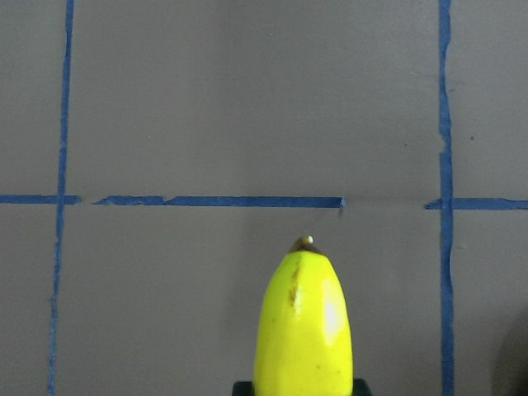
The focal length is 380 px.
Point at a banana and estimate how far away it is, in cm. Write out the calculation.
Position in the image: (303, 355)
Endpoints: (260, 316), (346, 316)
Apparent size = 346 - 260 = 86 px
Physical size: about 3.2 cm
Depth = focal length * physical size / apparent size = 380 * 3.2 / 86 = 14.1 cm
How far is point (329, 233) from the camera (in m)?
0.354
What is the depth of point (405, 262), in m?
0.337
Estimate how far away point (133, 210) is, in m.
0.403
